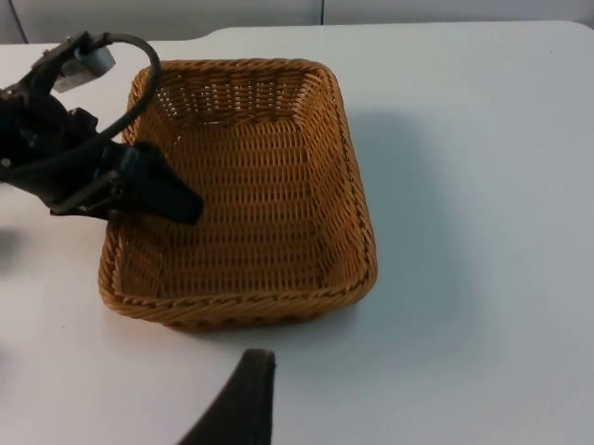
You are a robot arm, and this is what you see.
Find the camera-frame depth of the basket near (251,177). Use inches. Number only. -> 22.0
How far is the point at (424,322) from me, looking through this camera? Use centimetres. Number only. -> 45.5
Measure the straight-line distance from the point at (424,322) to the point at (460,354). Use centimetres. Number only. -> 3.7
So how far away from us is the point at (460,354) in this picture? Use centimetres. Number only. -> 43.6
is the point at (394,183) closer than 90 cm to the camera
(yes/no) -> Yes
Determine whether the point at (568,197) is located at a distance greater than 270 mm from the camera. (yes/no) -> Yes
